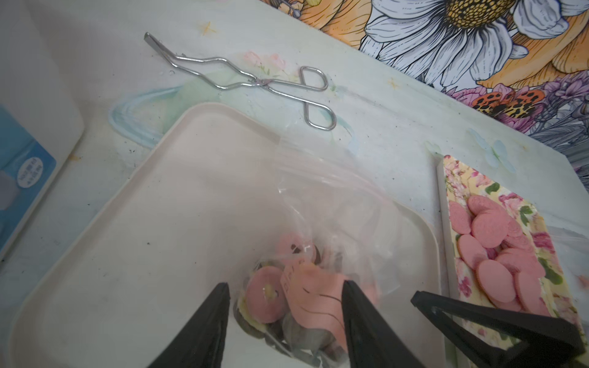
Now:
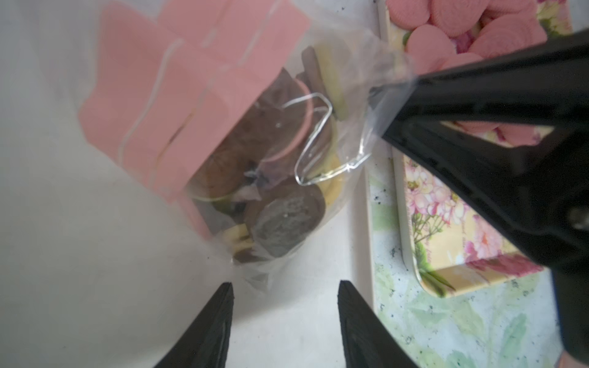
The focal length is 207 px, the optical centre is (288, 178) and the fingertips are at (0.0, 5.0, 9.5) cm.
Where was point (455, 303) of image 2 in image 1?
out of view
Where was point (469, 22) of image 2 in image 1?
[494, 243]
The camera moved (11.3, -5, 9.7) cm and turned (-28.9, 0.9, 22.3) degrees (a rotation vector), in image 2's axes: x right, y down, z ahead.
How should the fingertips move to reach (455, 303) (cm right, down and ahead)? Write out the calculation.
In image 1: out of view, so can't triangulate
Depth ≈ 15.6 cm
Right of the camera ≈ 12.6 cm
Down from the camera ≈ 8.9 cm
From the fingertips = (right, down, depth) − fingertips = (12.6, 8.9, 15.6) − (0.0, 5.0, 9.5) = (12.6, 3.9, 6.1) cm
Is that point where the fingertips would close? no
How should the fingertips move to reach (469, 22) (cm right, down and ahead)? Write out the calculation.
In image 1: (494, 243)
Lens distortion: small, but non-square pixels can throw off triangulation
Depth ≈ 16.1 cm
Right of the camera ≈ 14.2 cm
Down from the camera ≈ -11.3 cm
From the fingertips = (right, down, depth) − fingertips = (14.2, -11.3, 16.1) − (0.0, 5.0, 9.5) = (14.2, -16.3, 6.6) cm
Is that point where the fingertips would close? no
